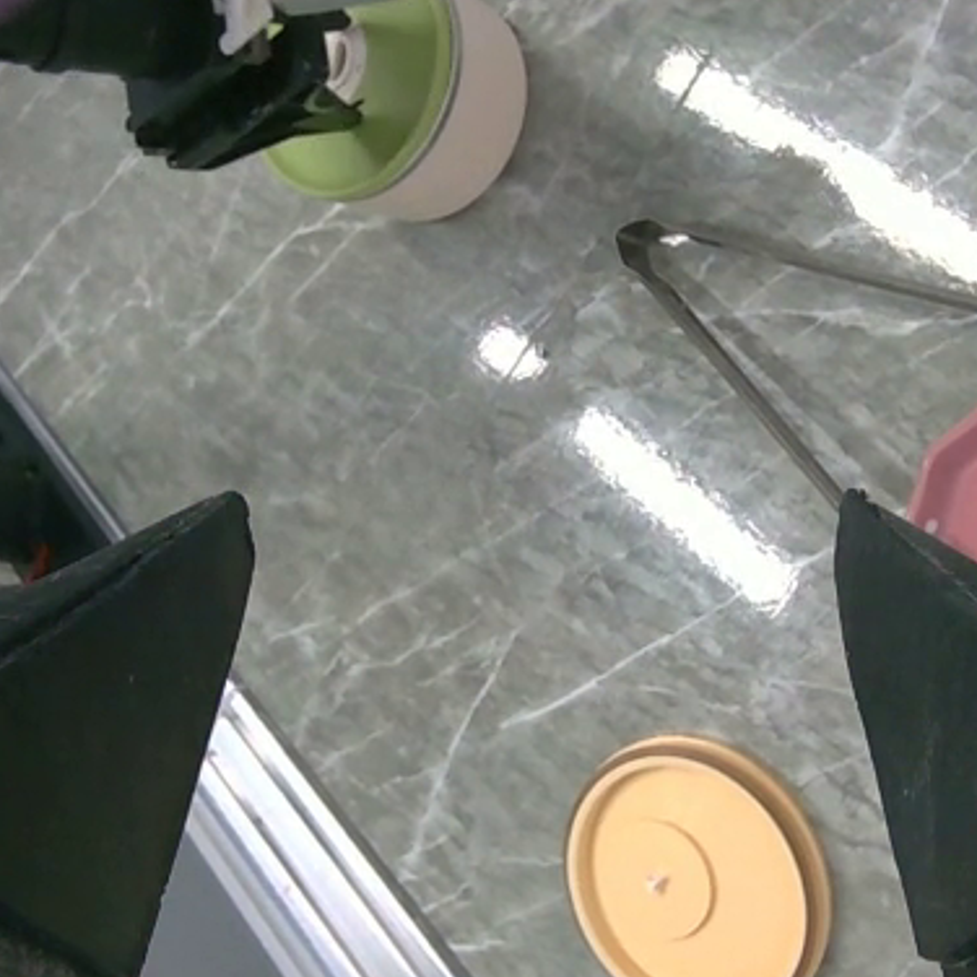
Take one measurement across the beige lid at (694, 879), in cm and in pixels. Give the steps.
Real span ≈ 11.1 cm
Edges: (567, 879), (827, 879)
Span in the image = 827 - 567 = 260 px
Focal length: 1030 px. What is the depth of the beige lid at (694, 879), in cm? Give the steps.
Depth = focal length * real span / span in the image = 1030 * 11.1 / 260 = 44.0 cm
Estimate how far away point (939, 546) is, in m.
0.12
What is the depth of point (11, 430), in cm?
67.3
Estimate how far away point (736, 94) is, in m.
0.43
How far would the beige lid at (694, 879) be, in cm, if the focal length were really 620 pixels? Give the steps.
Depth = focal length * real span / span in the image = 620 * 11.1 / 260 = 26.5 cm
